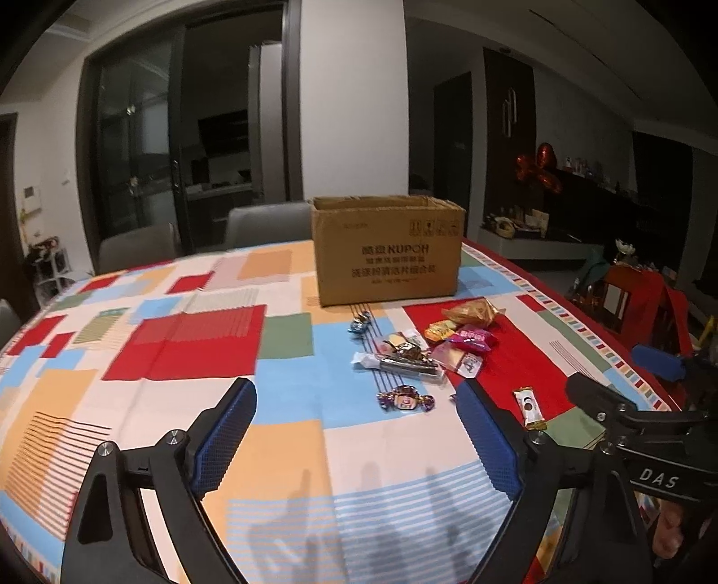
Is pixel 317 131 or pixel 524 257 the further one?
pixel 524 257

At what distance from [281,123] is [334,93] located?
33.5 cm

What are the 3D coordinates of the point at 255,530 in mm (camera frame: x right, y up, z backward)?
(-74, -166, -143)

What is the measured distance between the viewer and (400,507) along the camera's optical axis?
165 millimetres

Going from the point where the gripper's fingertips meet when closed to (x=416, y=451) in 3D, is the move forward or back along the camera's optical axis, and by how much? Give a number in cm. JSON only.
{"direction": "forward", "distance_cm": 8.1}

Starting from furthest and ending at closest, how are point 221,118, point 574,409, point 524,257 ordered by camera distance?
point 221,118, point 524,257, point 574,409

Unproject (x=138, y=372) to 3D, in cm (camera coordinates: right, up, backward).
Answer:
(-29.7, -9.1, -28.3)

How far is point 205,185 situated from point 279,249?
10.232 ft

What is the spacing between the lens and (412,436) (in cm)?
22.5

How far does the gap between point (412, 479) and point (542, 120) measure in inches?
132.00

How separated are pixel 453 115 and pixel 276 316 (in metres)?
3.276

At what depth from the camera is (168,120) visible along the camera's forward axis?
105.0 cm

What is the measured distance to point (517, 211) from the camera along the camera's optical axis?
232.5 centimetres

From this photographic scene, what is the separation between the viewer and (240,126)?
2.748 meters

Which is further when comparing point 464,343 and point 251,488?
point 464,343

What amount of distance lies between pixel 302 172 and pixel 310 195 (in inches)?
5.32

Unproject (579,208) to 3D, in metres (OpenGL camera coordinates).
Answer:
(2.626, 1.140, -2.305)

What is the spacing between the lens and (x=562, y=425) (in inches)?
8.14

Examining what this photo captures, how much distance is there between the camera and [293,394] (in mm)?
273

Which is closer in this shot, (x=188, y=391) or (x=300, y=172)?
(x=188, y=391)

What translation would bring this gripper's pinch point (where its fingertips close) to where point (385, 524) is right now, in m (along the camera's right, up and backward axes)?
(0.022, -0.124, -0.023)

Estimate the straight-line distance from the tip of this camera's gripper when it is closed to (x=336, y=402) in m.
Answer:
0.149

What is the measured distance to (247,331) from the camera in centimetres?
37.4

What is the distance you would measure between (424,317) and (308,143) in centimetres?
126.1

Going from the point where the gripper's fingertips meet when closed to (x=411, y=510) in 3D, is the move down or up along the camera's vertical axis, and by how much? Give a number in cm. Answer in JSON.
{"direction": "down", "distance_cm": 11.9}

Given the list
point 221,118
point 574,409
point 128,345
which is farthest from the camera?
point 221,118

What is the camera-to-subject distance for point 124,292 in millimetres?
512
